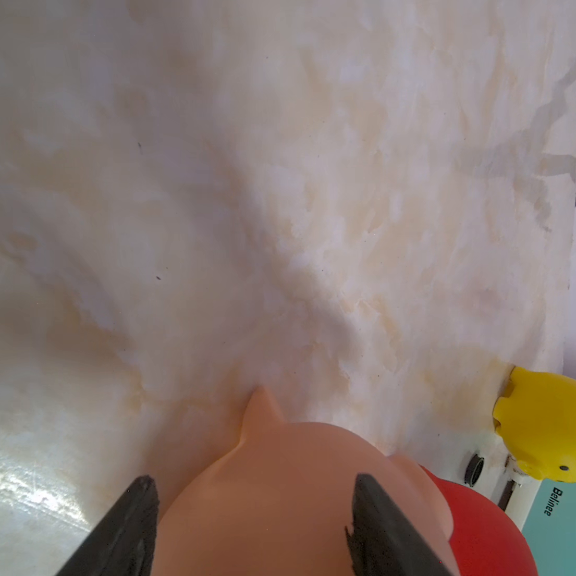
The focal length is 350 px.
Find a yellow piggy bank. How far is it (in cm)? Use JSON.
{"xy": [554, 418], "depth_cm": 38.7}
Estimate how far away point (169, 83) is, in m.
0.11
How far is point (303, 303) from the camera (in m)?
0.17
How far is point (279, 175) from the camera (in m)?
0.15
